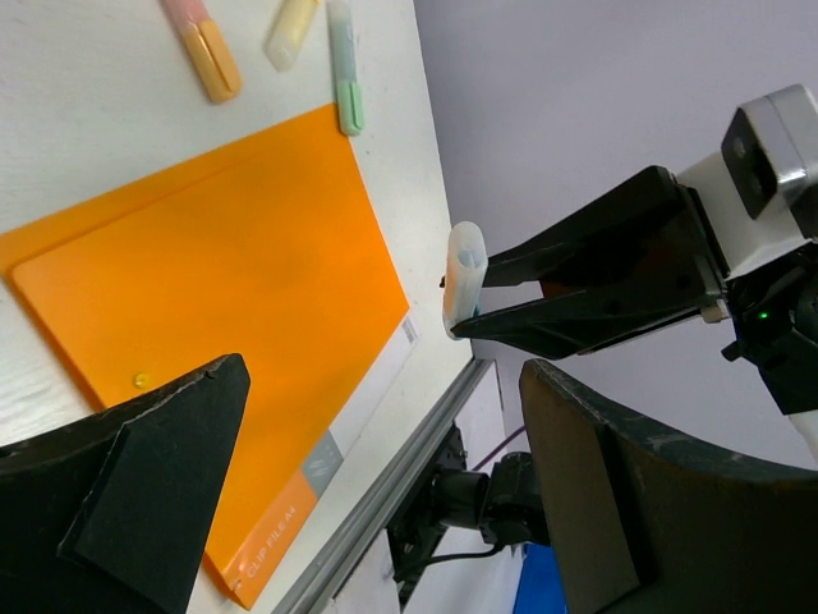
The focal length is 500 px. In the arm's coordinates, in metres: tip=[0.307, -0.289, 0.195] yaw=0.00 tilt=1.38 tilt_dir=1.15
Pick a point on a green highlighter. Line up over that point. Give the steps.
Green highlighter: at (348, 90)
Going straight down, the gripper lands at: (43, 386)
Offset right in the image ≈ 0.196 m
Offset up in the image ≈ 0.275 m
Image right, in the arm's axes = (cos(yaw), sin(yaw)) = (cos(0.00), sin(0.00)) = (1.000, 0.000)
Image up, in the arm's axes = (-sin(yaw), cos(yaw)) = (0.000, 1.000)
Move = offset right × image right + offset up × image up = 0.196 × (1.000, 0.000) + 0.275 × (0.000, 1.000) = (0.196, 0.275) m
New position = tip + move = (0.307, -0.289) + (0.196, 0.275) = (0.503, -0.014) m
Distance to move = √(0.196² + 0.275²) = 0.338 m
Already lined up (within 0.02 m)? 0.338 ≥ 0.02, so no
